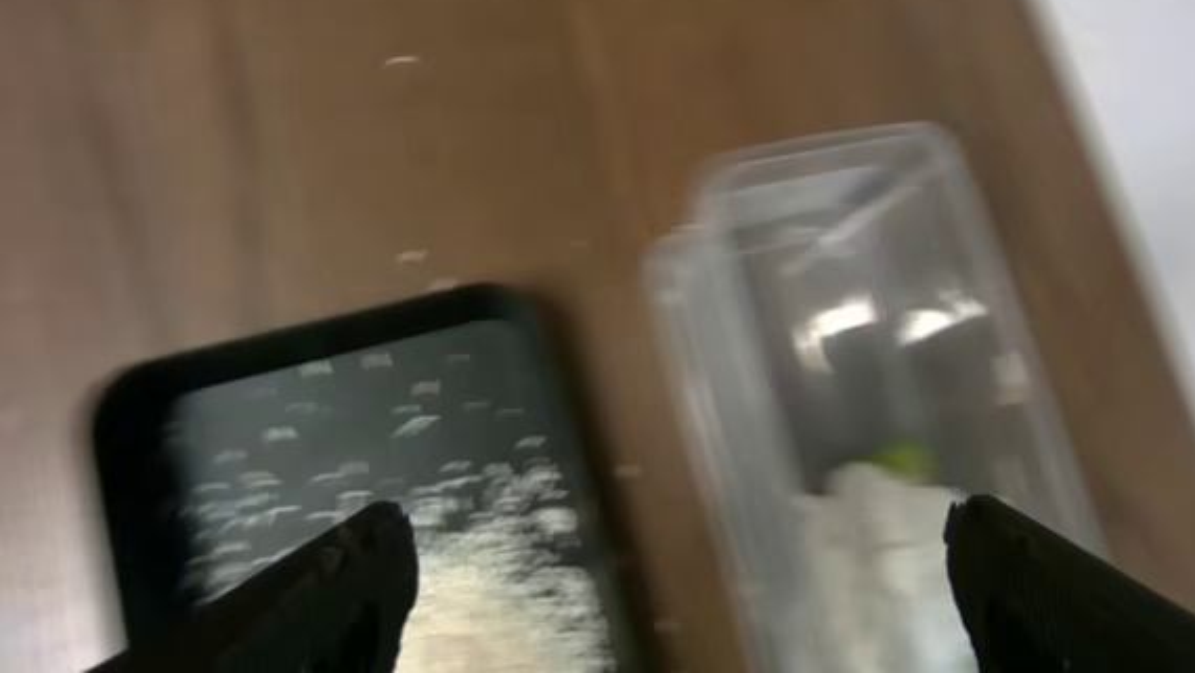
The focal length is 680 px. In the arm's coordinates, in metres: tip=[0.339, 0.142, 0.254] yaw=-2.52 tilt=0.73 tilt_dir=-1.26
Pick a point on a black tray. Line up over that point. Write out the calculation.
Black tray: at (277, 428)
Going straight down, the gripper lands at: (533, 479)
Offset right in the image ≈ -0.120 m
Offset up in the image ≈ 0.023 m
Image right, in the arm's axes = (cos(yaw), sin(yaw)) = (cos(-2.52), sin(-2.52)) = (-0.813, -0.582)
Image up, in the arm's axes = (-sin(yaw), cos(yaw)) = (0.582, -0.813)
Move = offset right × image right + offset up × image up = -0.120 × (-0.813, -0.582) + 0.023 × (0.582, -0.813) = (0.111, 0.051) m
Goal = tip + move = (0.339, 0.142) + (0.111, 0.051) = (0.450, 0.193) m
Length of the move = √(0.111² + 0.051²) = 0.122 m
Lined up before the move (within 0.02 m)? 0.122 ≥ 0.02, so no
